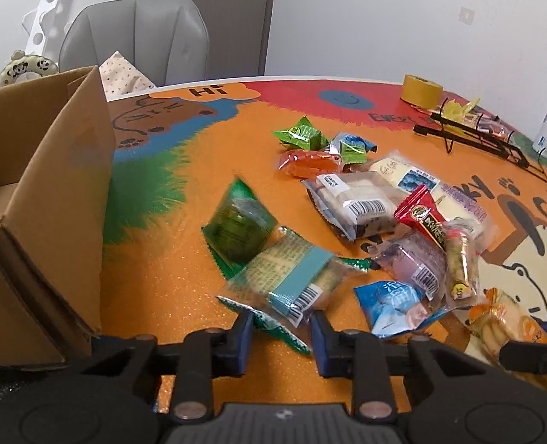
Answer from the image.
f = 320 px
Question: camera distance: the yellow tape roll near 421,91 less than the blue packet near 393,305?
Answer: No

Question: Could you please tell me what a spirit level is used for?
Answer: A spirit level is used to check whether a surface is perfectly horizontal or vertical.

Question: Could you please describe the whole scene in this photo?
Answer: A colourfully painted table, mostly orange, holds a scattered group of small wrapped packets, with a cardboard box on the left and a roll of yellow tape towards the back. Black gripper fingers reach in from the bottom edge near a clear packet with green edges. A grey chair stands behind the table.

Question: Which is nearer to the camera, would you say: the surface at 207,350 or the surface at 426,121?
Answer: The surface at 207,350

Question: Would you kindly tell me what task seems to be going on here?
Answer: The gripper seems to be picking up small packets from the table.

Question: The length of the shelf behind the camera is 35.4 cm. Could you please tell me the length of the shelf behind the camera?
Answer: The shelf behind the camera is 35.4 cm long.

